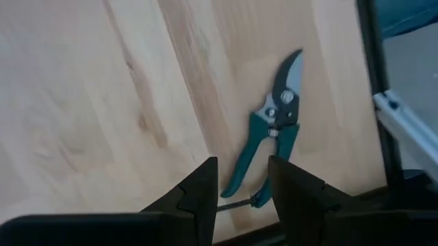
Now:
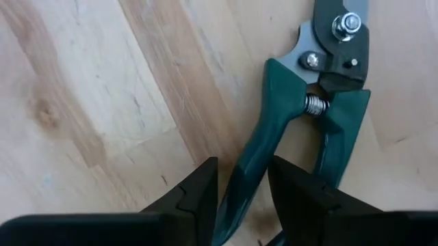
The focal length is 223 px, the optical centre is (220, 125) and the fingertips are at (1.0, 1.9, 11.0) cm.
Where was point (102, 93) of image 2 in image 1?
[169, 114]
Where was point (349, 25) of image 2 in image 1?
[287, 97]
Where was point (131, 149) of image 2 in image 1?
[179, 141]
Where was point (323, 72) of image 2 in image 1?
[277, 117]
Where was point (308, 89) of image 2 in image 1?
[270, 125]
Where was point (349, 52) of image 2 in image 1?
[288, 109]
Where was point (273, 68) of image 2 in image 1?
[253, 117]
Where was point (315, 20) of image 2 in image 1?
[274, 92]
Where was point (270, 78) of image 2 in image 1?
[251, 121]
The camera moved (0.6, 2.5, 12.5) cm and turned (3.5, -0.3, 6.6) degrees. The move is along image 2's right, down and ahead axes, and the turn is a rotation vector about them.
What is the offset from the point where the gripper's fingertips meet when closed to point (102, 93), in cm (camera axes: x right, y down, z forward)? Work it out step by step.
Same point in image 1: (169, 114)
Lens distortion: small
With the camera's turn undone = (169, 114) rotated by (-3.5, 0.3, -6.6) degrees = (170, 133)
Disparity in x = 170 − 102 = 68 px
Pixels from centre = 170 − 220 = -50 px
Depth = (focal length × move right − pixels from centre × move ahead) ÷ disparity = (223 × 0.6 − (-50) × 12.5) ÷ 68 = (133.8 − (-625)) ÷ 68 = 758.8 ÷ 68 = 11.2 cm
Right of the camera = (x − centre x) × depth ÷ focal length = (102 − 220) × 11.2 ÷ 223 = -5.9 cm
Down from the camera = (y − centre y) × depth ÷ focal length = (93 − 125) × 11.2 ÷ 223 = -1.6 cm
From the fingertips = (right, down, depth) − fingertips = (-5.9, -1.6, 11.2) − (1.0, 1.9, 11.0) = (-6.9, -3.5, 0.2) cm
If I closed now, would that point be between the fingertips? no
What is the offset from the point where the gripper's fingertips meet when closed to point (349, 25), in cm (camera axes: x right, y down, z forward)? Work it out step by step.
Same point in image 1: (287, 97)
Lens distortion: small
With the camera's turn undone = (287, 97) rotated by (-3.5, 0.3, -6.6) degrees = (285, 103)
Disparity in y = 103 − 25 = 78 px
Pixels from centre = 103 − 125 = -22 px
Depth = (focal length × move down − pixels from centre × move ahead) ÷ disparity = (223 × 2.5 − (-22) × 12.5) ÷ 78 = (557.5 − (-275)) ÷ 78 = 832.5 ÷ 78 = 10.7 cm
Right of the camera ≈ 6.3 cm
Down from the camera ≈ -4.9 cm
From the fingertips = (right, down, depth) − fingertips = (6.3, -4.9, 10.7) − (1.0, 1.9, 11.0) = (5.3, -6.8, -0.3) cm
If I closed now, would that point be between the fingertips? no
